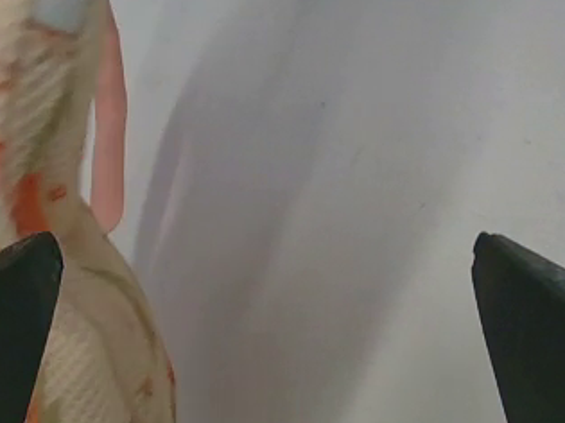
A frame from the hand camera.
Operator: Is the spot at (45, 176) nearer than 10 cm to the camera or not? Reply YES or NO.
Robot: NO.
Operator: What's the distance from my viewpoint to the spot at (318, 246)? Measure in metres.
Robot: Maybe 0.320 m.
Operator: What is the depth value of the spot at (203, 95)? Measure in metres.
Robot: Roughly 0.401 m from the viewpoint.
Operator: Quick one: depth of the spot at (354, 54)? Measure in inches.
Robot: The depth is 13.1 in.
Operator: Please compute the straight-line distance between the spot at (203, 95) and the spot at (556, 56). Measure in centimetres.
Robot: About 20.2 cm.
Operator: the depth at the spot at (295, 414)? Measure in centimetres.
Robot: Roughly 30.6 cm.
